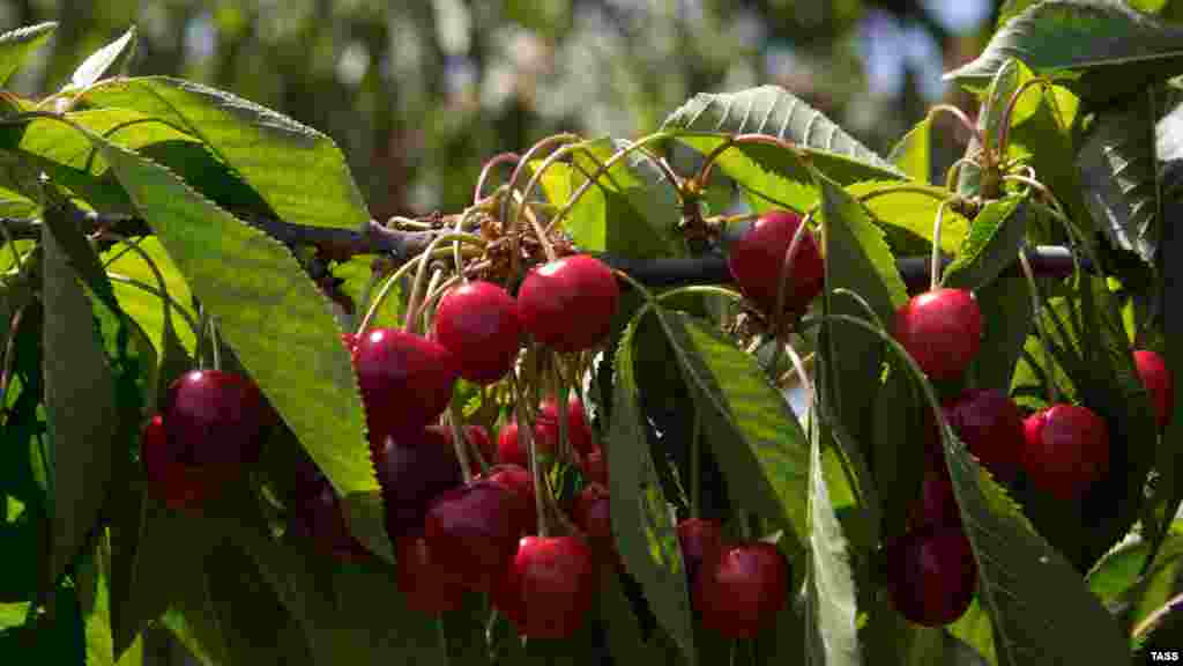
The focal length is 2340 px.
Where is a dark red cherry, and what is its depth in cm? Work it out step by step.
Pixel: (402, 380)
Endpoints: (391, 328), (414, 431)
Size in pixels = √((414 - 391)² + (431 - 328)²) = 106 px
Real size ≈ 2.1 cm
Distance from the camera = focal length × real size / size in pixels = 2340 × 2.1 / 106 = 46.4 cm
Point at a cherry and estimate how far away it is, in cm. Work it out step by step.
Pixel: (414, 476)
Endpoints: (392, 539), (433, 426)
Size in pixels = √((433 - 392)² + (539 - 426)²) = 120 px
Real size ≈ 2.5 cm
Distance from the camera = focal length × real size / size in pixels = 2340 × 2.5 / 120 = 48.8 cm
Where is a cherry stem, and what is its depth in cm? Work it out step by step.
Pixel: (1040, 327)
Endpoints: (1021, 250), (1056, 402)
Size in pixels = √((1056 - 1021)² + (402 - 250)²) = 156 px
Real size ≈ 3.4 cm
Distance from the camera = focal length × real size / size in pixels = 2340 × 3.4 / 156 = 51.0 cm
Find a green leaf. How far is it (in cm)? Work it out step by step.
Pixel: (268, 328)
Endpoints: (88, 133), (389, 556)
Size in pixels = √((389 - 88)² + (556 - 133)²) = 519 px
Real size ≈ 9.9 cm
Distance from the camera = focal length × real size / size in pixels = 2340 × 9.9 / 519 = 44.6 cm
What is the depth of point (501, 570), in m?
0.48
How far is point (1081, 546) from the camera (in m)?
0.52
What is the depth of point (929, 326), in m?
0.48
